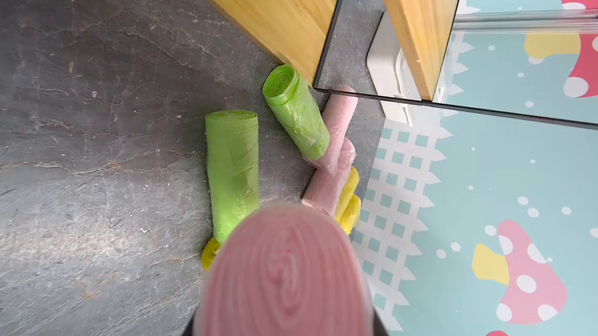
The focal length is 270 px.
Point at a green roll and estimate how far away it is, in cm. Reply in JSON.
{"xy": [292, 104], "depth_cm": 32.3}
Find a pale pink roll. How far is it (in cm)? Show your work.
Position in the image: (325, 187)
Opposite edges: (319, 168), (346, 180)
Apparent size = sqrt((346 - 319)^2 + (180 - 168)^2) = 30 px
Actual size ≈ 5.1 cm
Distance from the camera = focal length * actual size / apparent size = 270 * 5.1 / 30 = 45.9 cm
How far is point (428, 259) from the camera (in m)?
0.663
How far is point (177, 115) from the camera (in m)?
0.254
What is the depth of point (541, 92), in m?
0.637
